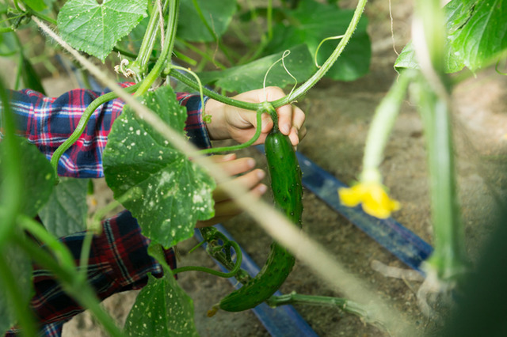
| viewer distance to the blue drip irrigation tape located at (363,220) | 100.3 centimeters |
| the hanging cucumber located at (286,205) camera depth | 71.4 centimeters |
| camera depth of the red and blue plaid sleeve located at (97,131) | 82.3 centimeters |
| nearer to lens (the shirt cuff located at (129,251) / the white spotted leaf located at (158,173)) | the white spotted leaf |
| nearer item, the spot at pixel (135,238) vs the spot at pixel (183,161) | the spot at pixel (183,161) |
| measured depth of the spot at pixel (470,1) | 65.5 centimeters |
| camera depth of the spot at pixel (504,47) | 62.1 centimeters |
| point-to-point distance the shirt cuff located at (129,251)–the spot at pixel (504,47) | 48.9 centimeters |
